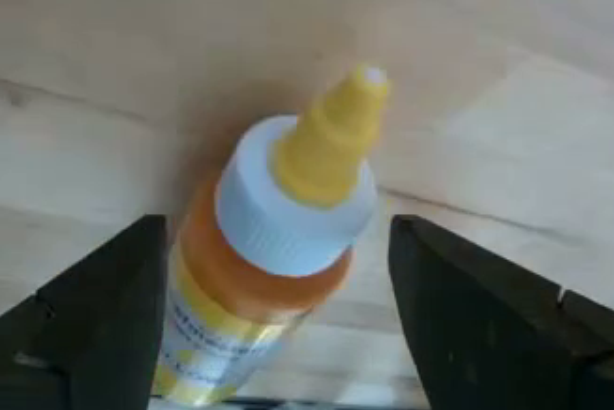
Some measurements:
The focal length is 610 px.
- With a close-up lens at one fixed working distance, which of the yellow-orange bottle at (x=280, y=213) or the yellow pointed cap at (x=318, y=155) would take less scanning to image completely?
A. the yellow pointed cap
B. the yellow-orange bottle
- A. the yellow pointed cap
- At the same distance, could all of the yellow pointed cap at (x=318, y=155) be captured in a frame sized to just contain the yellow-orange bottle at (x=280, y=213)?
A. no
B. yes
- B. yes
